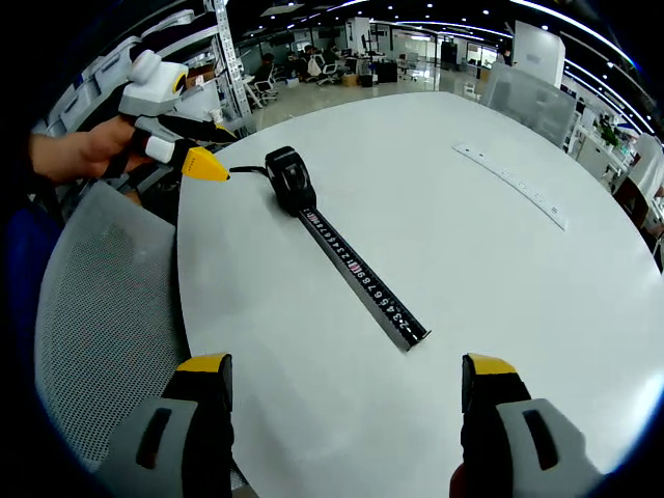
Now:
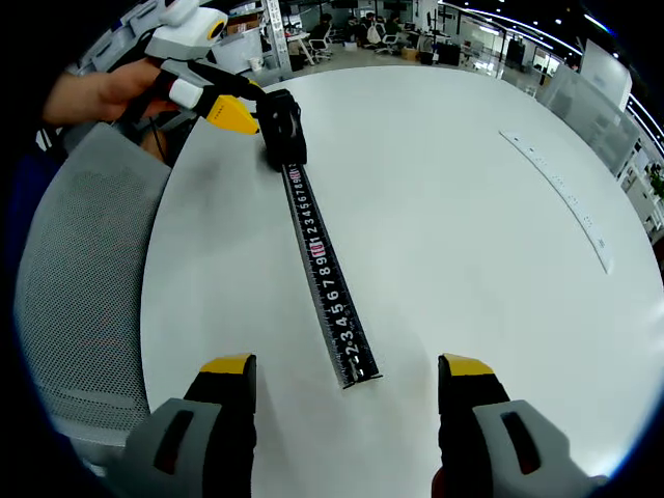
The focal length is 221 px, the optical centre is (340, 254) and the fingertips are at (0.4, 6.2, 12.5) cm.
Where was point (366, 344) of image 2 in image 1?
[413, 317]
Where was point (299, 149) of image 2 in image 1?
[311, 197]
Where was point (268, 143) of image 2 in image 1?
[278, 194]
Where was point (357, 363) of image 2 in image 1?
[410, 332]
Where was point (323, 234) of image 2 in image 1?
[355, 257]
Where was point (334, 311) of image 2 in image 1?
[383, 304]
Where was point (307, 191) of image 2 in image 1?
[329, 228]
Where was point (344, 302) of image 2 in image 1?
[388, 296]
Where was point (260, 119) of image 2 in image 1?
[274, 175]
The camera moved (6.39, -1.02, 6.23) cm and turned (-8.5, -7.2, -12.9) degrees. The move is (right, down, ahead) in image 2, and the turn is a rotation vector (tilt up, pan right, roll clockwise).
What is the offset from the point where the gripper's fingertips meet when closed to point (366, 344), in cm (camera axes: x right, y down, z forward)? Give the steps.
In image 1: (413, 317)
Lens distortion: small
With the camera's turn undone = (413, 317) rotated by (8.5, 7.2, 12.9) degrees = (429, 303)
Disparity in x = 429 − 366 = 63 px
Pixels from centre = 429 − 340 = 89 px
Depth = (focal length × move right − pixels from centre × move ahead) / disparity = (221 × 6.39 − 89 × 6.23) / 63 = (1412.19 − 554.47) / 63 = 857.72 / 63 = 13.6 cm
Right of the camera ≈ 1.7 cm
Down from the camera ≈ 6.0 cm
Offset = (right, down, depth) − fingertips = (1.7, 6.0, 13.6) − (0.4, 6.2, 12.5) = (1.3, -0.2, 1.1) cm
Between the fingers? maybe
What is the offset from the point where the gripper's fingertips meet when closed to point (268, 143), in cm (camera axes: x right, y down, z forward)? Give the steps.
In image 1: (278, 194)
Lens distortion: too large to triangulate
Estimated depth ≈ 21.9 cm
Right of the camera ≈ -8.2 cm
Down from the camera ≈ -12.6 cm
Offset = (right, down, depth) − fingertips = (-8.2, -12.6, 21.9) − (0.4, 6.2, 12.5) = (-8.6, -18.8, 9.4) cm
Between the fingers? no
